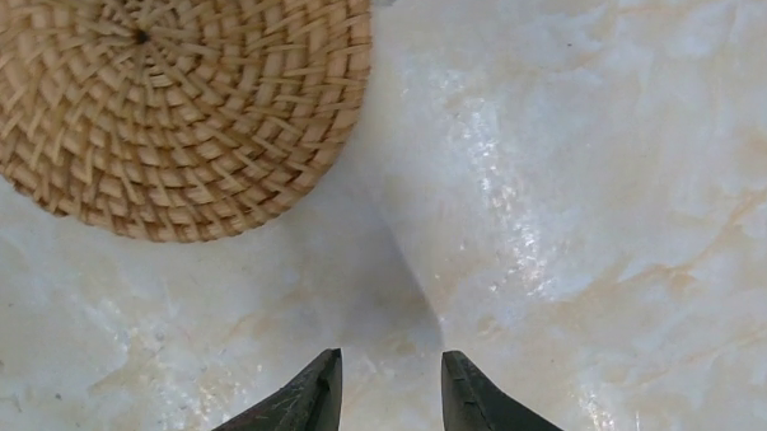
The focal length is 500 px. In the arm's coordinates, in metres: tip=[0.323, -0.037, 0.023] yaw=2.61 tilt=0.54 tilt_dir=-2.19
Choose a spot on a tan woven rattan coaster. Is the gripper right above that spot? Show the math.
Tan woven rattan coaster: pixel (171, 111)
Going straight down, the gripper lands at: (390, 343)
Error right in the image ≈ -0.056 m
Error up in the image ≈ 0.069 m
Image right, in the arm's axes = (cos(yaw), sin(yaw)) = (cos(2.61), sin(2.61)) = (-0.862, 0.507)
Image up, in the arm's axes = (-sin(yaw), cos(yaw)) = (-0.507, -0.862)
Move = error right × image right + error up × image up = -0.056 × (-0.862, 0.507) + 0.069 × (-0.507, -0.862) = (0.013, -0.088) m
Target = tip + move = (0.323, -0.037) + (0.013, -0.088) = (0.336, -0.125) m
Length of the move = √(0.013² + (-0.088)²) = 0.089 m
Lined up (within 0.02 m)? 0.089 ≥ 0.02, so no
